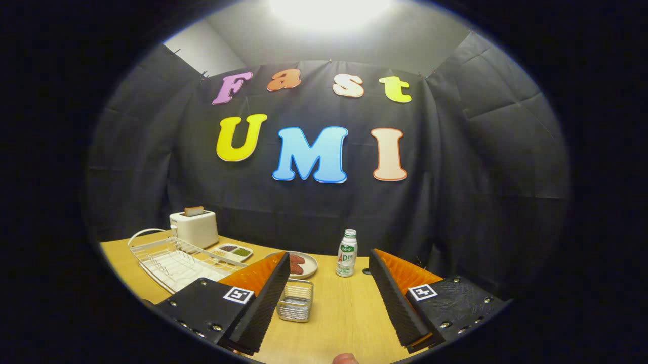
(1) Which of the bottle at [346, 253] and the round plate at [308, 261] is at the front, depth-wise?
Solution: It's the bottle.
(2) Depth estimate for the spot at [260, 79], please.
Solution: The spot at [260, 79] sits about 77.1 cm away.
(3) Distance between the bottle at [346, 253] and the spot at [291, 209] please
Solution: Best guess: 35.2 cm.
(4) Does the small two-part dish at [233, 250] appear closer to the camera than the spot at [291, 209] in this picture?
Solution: Yes.
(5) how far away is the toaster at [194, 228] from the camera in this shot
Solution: Looks like 46.0 cm.
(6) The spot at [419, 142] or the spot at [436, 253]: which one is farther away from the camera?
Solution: My answer is the spot at [419, 142].
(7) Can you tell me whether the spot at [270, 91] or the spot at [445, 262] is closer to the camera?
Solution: Closer: the spot at [445, 262]
